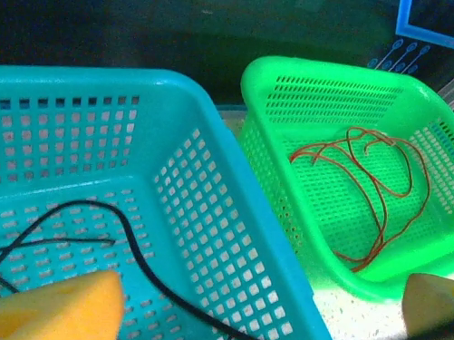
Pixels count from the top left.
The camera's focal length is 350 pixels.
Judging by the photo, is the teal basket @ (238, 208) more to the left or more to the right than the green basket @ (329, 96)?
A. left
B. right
A
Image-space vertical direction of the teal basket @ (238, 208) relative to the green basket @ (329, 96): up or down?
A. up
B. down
B
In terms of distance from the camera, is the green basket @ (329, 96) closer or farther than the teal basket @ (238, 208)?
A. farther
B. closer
A
